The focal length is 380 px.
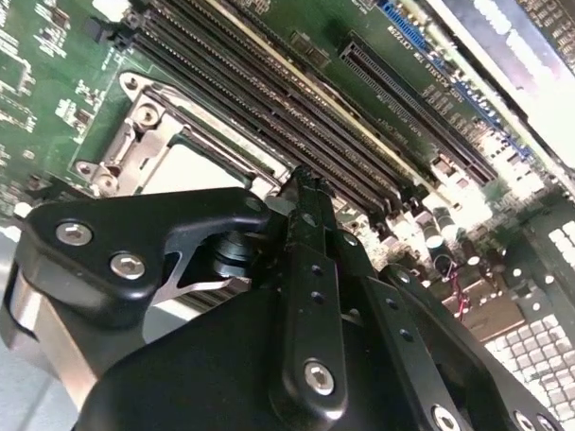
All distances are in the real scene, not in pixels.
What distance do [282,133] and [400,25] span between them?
0.207ft

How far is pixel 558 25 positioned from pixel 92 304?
170 mm

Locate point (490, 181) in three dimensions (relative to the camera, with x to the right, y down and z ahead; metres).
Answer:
(0.096, -0.016, 0.178)

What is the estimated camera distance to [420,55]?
144 millimetres

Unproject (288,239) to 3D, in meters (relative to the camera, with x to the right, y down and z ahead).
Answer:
(0.000, 0.007, 0.104)

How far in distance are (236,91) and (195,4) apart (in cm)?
3.4

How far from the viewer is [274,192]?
0.591 feet

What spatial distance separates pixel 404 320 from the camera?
0.284ft

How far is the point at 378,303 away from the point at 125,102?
136mm

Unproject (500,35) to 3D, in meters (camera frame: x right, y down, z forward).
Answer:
(0.043, -0.036, 0.075)

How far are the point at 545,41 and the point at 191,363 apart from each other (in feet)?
0.303

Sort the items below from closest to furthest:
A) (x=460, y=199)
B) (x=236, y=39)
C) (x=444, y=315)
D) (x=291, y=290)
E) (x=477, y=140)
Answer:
(x=291, y=290)
(x=444, y=315)
(x=236, y=39)
(x=477, y=140)
(x=460, y=199)

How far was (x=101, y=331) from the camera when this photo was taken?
67 millimetres

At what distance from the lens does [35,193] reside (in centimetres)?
17.9

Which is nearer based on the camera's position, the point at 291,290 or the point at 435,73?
the point at 291,290

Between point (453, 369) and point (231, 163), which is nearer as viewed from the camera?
point (453, 369)

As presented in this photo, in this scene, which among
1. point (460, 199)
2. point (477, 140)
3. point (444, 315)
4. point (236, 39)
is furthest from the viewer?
point (460, 199)

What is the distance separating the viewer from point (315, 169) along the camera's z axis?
175 mm

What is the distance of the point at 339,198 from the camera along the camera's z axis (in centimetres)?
18.9

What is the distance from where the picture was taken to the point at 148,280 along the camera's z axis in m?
0.070

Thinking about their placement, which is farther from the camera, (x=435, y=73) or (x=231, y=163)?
(x=231, y=163)

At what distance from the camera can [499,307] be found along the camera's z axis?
7.87 inches

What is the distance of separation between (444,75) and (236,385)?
0.456 feet
